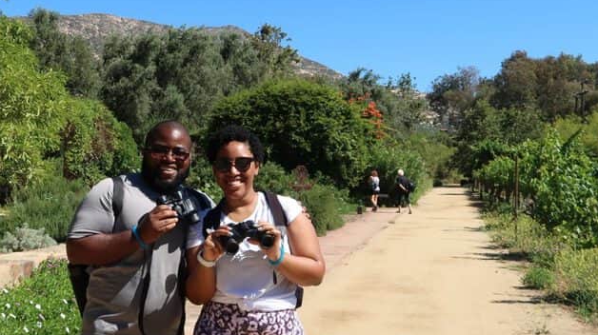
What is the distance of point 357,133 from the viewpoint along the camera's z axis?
23.1 metres

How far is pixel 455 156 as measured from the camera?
5158 centimetres

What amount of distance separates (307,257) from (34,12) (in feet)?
114

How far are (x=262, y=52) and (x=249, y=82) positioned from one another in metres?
7.75

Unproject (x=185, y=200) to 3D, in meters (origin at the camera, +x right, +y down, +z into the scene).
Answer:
(-0.40, 0.12, 2.75)

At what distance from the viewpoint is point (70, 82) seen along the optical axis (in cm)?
3373

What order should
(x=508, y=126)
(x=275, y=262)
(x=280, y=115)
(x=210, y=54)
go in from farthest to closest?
(x=508, y=126) > (x=210, y=54) > (x=280, y=115) > (x=275, y=262)

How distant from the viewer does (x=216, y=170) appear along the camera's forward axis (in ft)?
8.98

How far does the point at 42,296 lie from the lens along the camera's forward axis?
19.9ft

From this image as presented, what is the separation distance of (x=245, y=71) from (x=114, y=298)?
36746 mm

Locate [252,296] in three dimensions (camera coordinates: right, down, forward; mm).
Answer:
(-155, 425, 2606)

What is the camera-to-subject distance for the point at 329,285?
31.5ft

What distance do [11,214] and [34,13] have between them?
86.2 feet

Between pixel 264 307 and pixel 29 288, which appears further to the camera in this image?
pixel 29 288

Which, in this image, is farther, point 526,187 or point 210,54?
point 210,54

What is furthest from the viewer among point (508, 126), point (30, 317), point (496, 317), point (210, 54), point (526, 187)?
point (508, 126)

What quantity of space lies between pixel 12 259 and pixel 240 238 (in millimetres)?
4740

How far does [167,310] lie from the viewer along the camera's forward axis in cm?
262

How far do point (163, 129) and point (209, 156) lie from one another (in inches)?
8.7

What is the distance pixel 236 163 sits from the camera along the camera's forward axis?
267cm

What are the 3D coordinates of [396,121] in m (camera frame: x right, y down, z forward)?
(5.37, -2.59, 44.49)

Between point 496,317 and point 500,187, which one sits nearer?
point 496,317

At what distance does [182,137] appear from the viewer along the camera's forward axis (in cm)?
270
